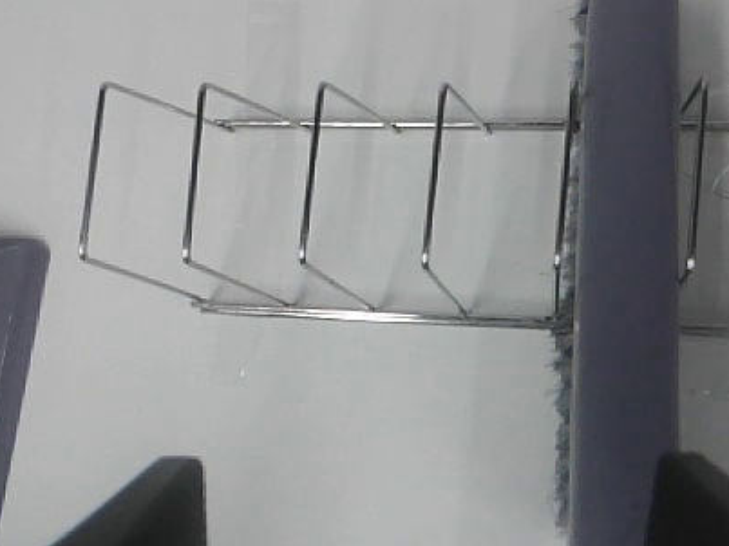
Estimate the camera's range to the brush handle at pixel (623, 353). 25.9 centimeters
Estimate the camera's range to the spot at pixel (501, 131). 37.4 centimeters
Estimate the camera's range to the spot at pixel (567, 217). 36.1 centimeters
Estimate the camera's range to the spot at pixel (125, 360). 39.9 centimeters
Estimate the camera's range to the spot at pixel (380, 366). 37.4 centimeters
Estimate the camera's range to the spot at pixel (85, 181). 41.2 centimeters
